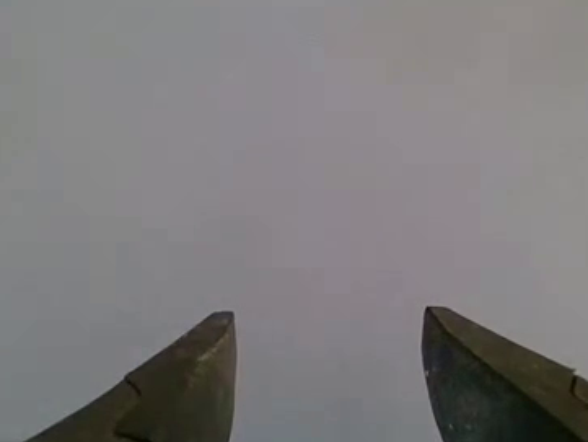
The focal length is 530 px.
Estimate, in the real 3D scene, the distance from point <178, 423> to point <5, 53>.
Approximately 19.8 centimetres

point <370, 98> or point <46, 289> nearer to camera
Point <46, 289>

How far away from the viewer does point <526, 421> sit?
Approximately 6.8 centimetres

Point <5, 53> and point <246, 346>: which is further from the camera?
Point <5, 53>

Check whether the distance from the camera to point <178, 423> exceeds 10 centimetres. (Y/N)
N

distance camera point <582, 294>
Approximately 16.5 centimetres

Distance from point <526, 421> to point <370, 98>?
Approximately 14.6 centimetres

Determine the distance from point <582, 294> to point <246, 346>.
Approximately 10.4 centimetres

